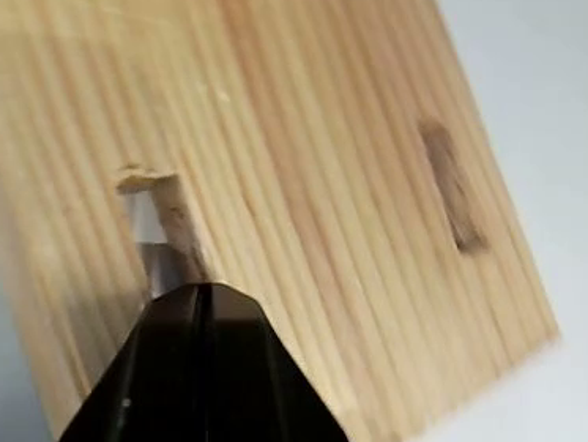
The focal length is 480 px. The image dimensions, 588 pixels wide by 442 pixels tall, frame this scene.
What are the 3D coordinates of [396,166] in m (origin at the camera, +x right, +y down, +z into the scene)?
(0.030, -0.016, 0.153)

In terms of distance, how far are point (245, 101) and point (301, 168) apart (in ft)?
0.075

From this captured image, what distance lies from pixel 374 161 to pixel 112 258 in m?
0.084

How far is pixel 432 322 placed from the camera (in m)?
0.144

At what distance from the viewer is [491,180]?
18.1 cm

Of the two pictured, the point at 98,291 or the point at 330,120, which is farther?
the point at 330,120

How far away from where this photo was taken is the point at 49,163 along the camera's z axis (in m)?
0.093

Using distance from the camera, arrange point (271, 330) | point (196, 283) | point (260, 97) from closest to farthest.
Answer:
point (271, 330)
point (196, 283)
point (260, 97)

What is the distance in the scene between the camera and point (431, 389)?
0.139 m

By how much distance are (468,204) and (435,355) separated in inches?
2.10

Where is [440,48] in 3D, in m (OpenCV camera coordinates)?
(0.049, -0.059, 0.183)

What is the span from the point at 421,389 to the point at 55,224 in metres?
0.105

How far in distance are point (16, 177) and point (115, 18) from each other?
4.6cm

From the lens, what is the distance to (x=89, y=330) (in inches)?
3.45

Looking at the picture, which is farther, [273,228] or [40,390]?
[273,228]

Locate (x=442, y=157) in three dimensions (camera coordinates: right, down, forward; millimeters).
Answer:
(47, -20, 167)

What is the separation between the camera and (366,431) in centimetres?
12.2

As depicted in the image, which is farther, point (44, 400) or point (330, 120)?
point (330, 120)

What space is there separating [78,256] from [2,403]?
0.102 ft

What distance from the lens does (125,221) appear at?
0.099 meters

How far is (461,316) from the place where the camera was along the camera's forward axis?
15.2 centimetres

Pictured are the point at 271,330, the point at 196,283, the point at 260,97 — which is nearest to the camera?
the point at 271,330

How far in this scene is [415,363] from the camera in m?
0.137
